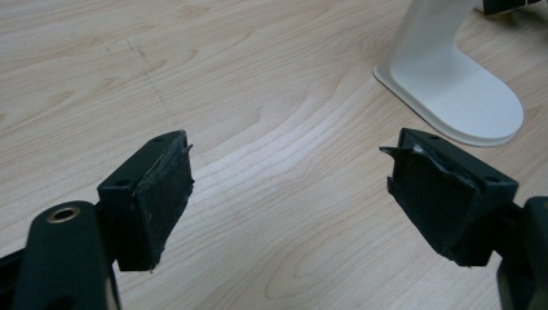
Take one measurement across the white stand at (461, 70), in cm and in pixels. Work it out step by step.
Actual size ≈ 14.3 cm
Endpoints: (403, 20), (521, 123)
Size in pixels = √((521 − 403)² + (123 − 20)²) = 157 px
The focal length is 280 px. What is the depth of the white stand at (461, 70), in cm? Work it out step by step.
Depth = focal length × actual size ÷ size in pixels = 280 × 14.3 ÷ 157 = 25.5 cm
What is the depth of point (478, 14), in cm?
36.6
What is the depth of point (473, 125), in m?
0.243
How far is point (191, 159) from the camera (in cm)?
21.4
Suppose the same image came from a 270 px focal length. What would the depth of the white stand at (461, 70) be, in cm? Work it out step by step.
Depth = focal length × actual size ÷ size in pixels = 270 × 14.3 ÷ 157 = 24.6 cm
